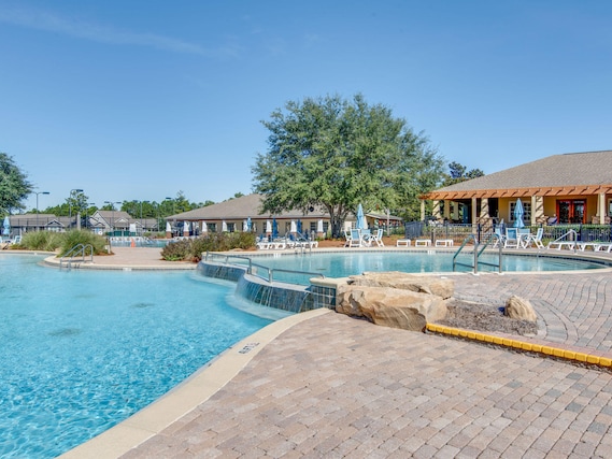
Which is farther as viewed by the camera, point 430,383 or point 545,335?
point 545,335

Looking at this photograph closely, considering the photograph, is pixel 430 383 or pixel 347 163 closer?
pixel 430 383

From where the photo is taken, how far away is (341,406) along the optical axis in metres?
3.06

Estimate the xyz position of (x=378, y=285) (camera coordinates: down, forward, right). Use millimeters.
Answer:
(853, 6402, 1100)

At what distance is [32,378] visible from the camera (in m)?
5.00

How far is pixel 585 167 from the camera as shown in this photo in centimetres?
2788

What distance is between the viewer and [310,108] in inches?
1118

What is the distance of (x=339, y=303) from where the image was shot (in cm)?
633

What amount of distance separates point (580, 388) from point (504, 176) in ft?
96.7

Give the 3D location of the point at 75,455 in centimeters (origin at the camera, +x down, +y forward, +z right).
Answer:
(130, 240, -132)

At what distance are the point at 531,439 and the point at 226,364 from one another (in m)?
2.53

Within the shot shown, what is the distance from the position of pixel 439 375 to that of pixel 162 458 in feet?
7.86

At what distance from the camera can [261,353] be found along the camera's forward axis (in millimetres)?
4333

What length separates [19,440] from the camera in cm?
351

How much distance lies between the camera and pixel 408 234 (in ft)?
84.9

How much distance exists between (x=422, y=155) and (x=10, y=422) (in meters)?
31.0

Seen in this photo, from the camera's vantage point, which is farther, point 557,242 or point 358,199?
point 358,199

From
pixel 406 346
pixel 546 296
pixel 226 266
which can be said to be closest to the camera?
pixel 406 346

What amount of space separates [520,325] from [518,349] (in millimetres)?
731

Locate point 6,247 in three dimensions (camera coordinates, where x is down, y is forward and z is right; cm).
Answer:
(115, 2627, -1884)

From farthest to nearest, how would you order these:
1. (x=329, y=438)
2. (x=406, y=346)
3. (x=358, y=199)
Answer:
(x=358, y=199) → (x=406, y=346) → (x=329, y=438)

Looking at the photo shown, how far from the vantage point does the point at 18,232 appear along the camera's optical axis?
6478 cm

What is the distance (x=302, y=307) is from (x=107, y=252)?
51.8 feet
